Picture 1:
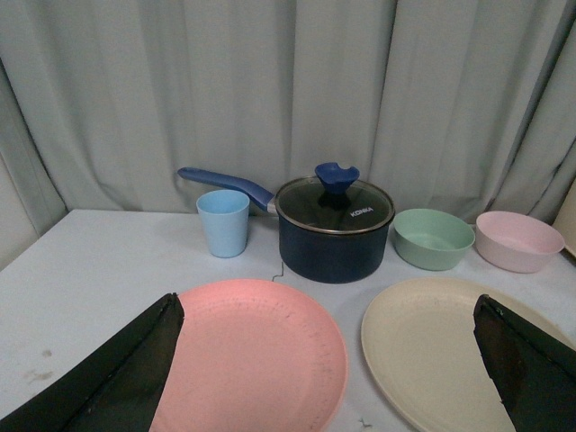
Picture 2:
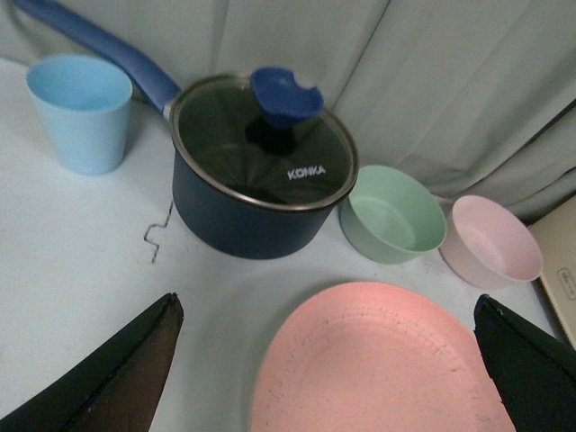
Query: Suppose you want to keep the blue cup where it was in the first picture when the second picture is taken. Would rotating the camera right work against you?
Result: yes
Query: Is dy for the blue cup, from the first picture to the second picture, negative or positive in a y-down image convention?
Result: negative
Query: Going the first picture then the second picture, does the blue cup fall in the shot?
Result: no
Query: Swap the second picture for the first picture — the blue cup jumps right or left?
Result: right
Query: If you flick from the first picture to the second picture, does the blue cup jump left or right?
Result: left
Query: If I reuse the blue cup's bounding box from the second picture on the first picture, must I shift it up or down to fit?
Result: down
